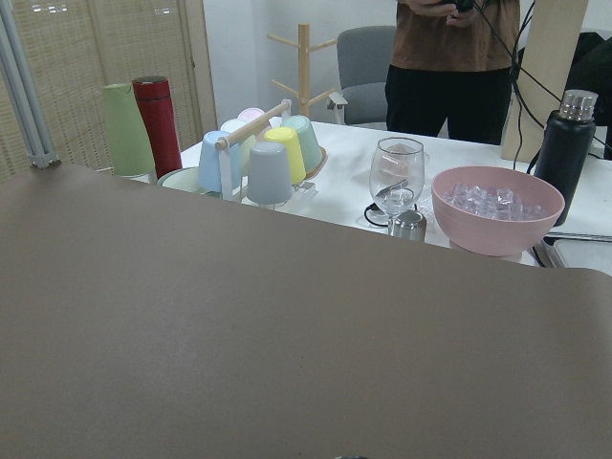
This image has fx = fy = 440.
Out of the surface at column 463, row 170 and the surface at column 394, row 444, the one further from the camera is the surface at column 463, row 170.
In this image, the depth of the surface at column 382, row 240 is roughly 57.0 centimeters.
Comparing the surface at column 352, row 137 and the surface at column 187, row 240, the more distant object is the surface at column 352, row 137.
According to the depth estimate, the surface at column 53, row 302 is 47.2 centimeters from the camera.
